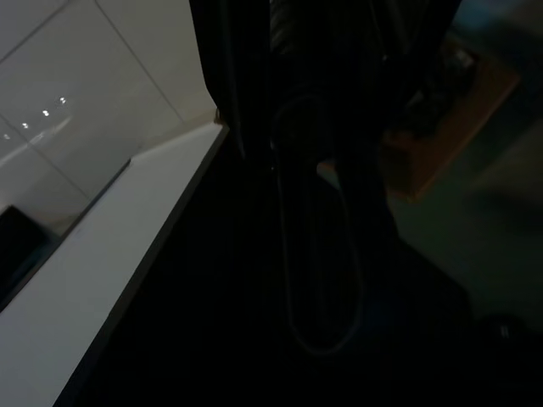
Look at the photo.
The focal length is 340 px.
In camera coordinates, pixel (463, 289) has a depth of 0.961 meters.
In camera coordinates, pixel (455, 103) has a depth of 0.608 meters.
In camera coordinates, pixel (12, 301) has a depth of 0.613 meters.
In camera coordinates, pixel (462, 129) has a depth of 0.569 meters.
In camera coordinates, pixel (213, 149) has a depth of 0.637 meters.
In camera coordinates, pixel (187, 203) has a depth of 0.517 meters.
